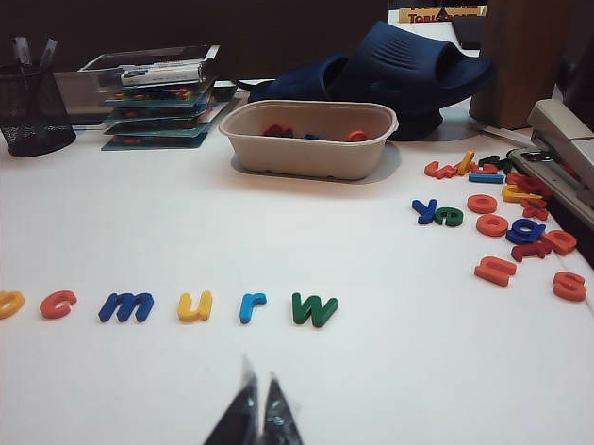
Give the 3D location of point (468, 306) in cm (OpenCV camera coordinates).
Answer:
(11.6, 5.7, 29.0)

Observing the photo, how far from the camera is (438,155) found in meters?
0.48

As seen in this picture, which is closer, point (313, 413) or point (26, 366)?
point (313, 413)

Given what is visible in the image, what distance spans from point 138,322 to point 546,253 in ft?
1.00

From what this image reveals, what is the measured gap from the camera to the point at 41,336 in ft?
0.97

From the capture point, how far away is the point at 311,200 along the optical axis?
1.376 feet

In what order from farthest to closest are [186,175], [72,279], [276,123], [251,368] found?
[276,123] > [186,175] > [72,279] > [251,368]

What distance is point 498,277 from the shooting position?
0.30m

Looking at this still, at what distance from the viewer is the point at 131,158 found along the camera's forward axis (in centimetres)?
53.1

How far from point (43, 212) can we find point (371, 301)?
34.0 cm

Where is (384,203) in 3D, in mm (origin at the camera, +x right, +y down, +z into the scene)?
(83, -18, 405)

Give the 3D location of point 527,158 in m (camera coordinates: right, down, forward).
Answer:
(0.233, -0.064, 0.432)

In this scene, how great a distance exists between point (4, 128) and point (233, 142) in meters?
0.32

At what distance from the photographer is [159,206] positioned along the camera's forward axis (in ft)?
1.41

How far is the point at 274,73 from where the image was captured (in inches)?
27.33

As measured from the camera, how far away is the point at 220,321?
0.29 meters

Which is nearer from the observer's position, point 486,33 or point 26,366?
point 26,366

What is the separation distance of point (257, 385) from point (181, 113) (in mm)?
414

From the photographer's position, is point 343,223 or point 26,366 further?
point 343,223

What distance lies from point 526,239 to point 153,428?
29.5 cm

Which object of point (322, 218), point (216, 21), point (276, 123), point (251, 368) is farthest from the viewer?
point (216, 21)

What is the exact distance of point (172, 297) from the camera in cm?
31.9

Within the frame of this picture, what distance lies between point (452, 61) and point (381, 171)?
0.574 ft
